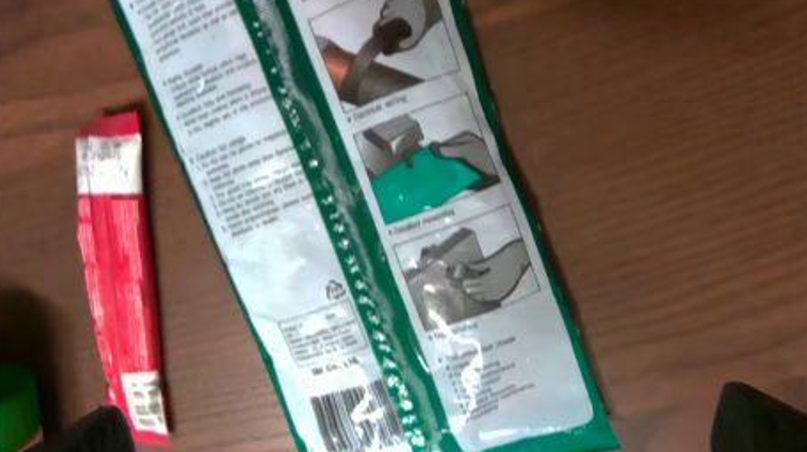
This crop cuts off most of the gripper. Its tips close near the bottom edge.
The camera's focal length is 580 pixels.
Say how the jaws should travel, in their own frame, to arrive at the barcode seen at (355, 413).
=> Left by 0.9 inches, down by 4.2 inches, forward by 4.9 inches
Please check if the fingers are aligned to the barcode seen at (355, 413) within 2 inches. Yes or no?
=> No
